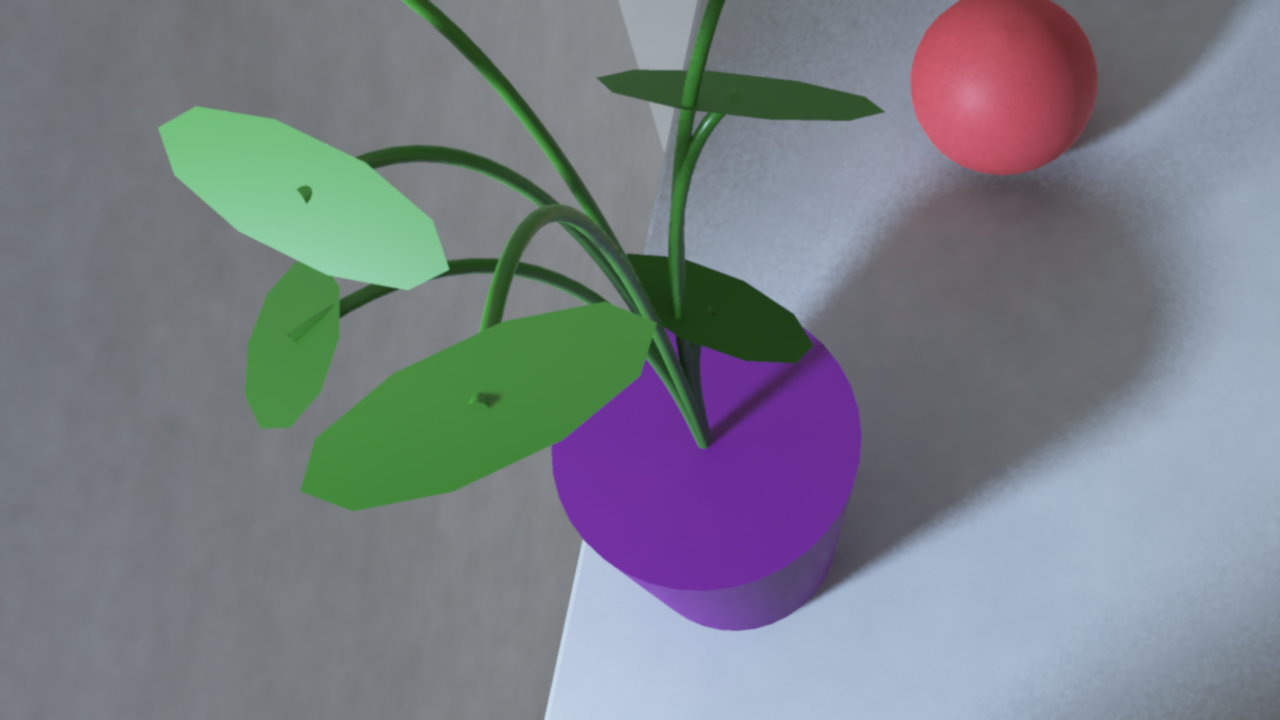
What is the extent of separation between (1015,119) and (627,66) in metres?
0.872

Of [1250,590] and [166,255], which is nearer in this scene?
[1250,590]

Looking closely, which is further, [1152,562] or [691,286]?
[1152,562]

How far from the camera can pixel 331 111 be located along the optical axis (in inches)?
44.61

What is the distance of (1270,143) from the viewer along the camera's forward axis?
884mm

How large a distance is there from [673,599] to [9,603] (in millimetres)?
252

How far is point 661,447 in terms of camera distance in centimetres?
77.5

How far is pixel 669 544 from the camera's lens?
2.498ft

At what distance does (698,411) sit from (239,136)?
0.248m

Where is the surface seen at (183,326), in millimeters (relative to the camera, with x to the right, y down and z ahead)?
(-187, -14, 994)

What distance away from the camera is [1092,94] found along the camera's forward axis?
0.858m

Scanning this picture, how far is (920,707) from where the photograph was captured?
820mm

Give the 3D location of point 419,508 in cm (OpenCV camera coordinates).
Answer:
(-12.2, 8.2, 134.0)

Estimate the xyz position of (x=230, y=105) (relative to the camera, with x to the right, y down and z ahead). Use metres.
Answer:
(-0.171, -0.106, 1.015)

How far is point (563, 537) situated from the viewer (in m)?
1.674

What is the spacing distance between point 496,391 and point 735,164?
0.457m

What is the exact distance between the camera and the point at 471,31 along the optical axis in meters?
1.332

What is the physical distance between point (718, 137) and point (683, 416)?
0.577ft

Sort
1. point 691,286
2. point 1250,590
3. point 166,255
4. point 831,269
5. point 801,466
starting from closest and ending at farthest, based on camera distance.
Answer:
1. point 691,286
2. point 801,466
3. point 1250,590
4. point 831,269
5. point 166,255

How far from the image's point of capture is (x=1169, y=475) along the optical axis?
83.9 centimetres

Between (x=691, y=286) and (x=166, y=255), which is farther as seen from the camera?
(x=166, y=255)

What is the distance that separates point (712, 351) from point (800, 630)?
0.114 m

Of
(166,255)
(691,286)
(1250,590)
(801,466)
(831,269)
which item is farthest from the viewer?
(166,255)
